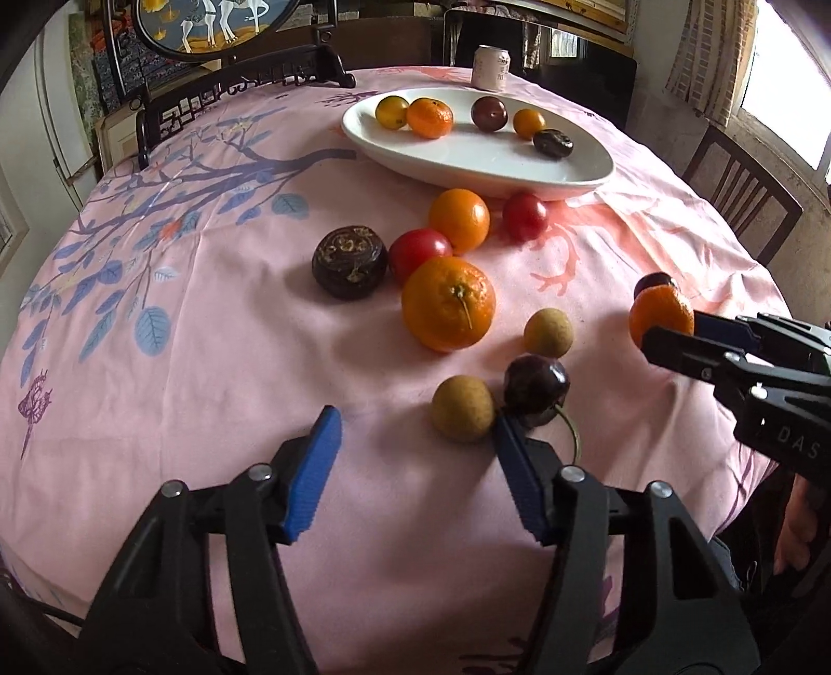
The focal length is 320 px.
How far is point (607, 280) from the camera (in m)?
0.178
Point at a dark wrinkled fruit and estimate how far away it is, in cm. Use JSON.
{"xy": [349, 262], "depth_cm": 14.8}
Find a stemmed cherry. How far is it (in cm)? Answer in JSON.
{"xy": [535, 390], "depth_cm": 10.8}
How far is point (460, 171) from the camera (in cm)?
17.4
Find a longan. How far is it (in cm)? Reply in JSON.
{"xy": [461, 408], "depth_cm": 10.9}
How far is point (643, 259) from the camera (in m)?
0.193
